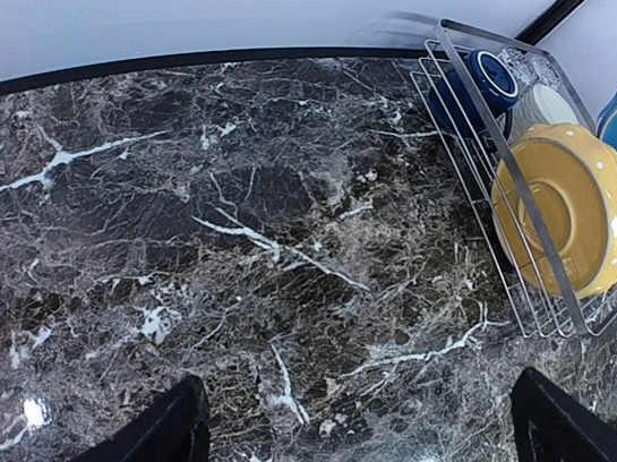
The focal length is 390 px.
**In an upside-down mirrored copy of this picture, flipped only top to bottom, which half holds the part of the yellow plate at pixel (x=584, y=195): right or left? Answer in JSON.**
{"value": "right"}

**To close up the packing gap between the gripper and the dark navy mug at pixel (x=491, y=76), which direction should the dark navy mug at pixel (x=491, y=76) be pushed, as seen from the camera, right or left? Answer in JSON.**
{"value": "left"}

